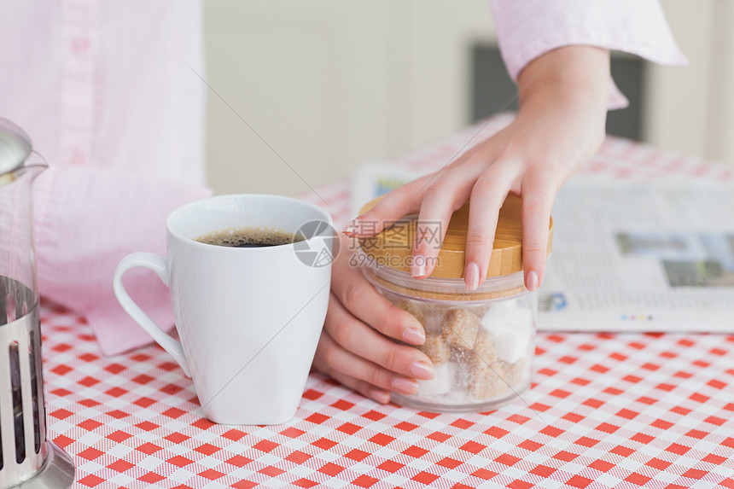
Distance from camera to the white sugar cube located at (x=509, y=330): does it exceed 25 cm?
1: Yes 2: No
1
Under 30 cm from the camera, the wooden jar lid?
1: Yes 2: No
2
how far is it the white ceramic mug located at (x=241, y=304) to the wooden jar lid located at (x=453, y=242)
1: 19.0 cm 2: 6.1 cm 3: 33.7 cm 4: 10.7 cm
4
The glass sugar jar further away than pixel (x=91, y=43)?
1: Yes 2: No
2
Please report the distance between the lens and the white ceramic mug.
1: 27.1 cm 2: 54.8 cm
2
